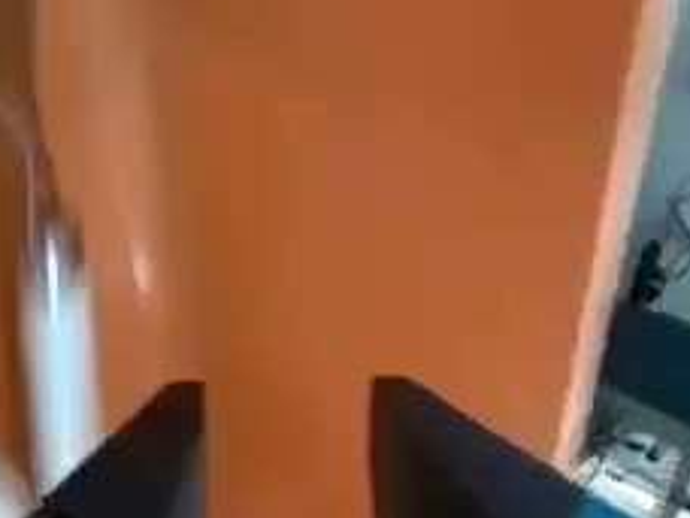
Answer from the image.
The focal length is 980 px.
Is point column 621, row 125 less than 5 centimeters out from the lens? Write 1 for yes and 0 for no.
0
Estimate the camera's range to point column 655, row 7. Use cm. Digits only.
10.8
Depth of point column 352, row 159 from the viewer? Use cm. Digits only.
13.4
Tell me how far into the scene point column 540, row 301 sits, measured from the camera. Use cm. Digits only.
13.2
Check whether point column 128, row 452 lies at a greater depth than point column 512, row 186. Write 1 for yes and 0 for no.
0
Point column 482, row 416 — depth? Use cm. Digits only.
14.7
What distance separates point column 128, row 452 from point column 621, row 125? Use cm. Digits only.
6.6
